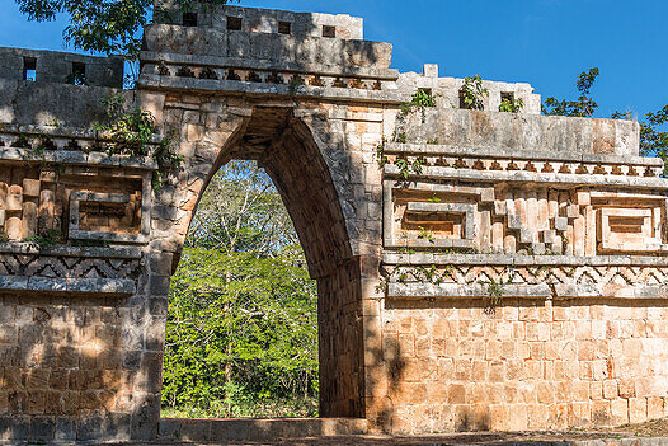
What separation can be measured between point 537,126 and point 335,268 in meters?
3.55

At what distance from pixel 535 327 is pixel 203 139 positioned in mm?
5099

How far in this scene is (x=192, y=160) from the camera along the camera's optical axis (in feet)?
36.0

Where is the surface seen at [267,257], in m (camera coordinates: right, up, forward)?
(-1.46, -0.77, 18.84)

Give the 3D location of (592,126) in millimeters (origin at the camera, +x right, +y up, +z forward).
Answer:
(3775, 1406, 11817)

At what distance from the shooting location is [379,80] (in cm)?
1140

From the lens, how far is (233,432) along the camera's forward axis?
34.9 feet

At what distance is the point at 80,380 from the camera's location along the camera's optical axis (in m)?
10.1

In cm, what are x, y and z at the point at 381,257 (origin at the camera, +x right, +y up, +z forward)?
(65, -46, 1102)

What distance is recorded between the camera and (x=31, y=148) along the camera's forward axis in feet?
34.6

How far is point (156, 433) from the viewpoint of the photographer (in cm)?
1017

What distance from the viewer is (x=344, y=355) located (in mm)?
11680

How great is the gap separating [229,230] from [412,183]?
34.0ft

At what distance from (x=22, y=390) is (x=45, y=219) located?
2054 mm

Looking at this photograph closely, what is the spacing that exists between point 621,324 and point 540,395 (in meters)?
1.55

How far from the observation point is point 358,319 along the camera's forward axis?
11.0 meters

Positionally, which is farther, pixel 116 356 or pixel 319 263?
pixel 319 263

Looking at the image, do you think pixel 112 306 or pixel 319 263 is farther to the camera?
pixel 319 263

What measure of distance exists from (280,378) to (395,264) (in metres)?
8.09

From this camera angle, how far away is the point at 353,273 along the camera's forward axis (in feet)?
36.8
